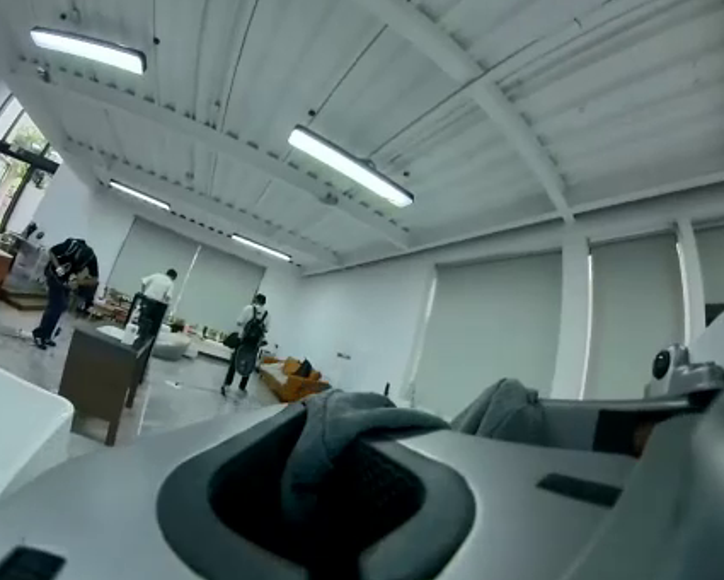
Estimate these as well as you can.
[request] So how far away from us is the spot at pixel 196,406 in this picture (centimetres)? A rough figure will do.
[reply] 237 cm
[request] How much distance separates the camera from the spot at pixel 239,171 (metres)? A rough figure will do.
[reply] 2.75 m
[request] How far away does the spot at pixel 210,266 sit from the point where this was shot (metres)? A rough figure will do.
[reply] 4.73 m
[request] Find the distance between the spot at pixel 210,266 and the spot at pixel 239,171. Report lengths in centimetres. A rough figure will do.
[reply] 277 cm
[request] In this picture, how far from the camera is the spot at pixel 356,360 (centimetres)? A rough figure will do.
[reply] 379 cm
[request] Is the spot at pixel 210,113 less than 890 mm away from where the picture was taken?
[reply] no
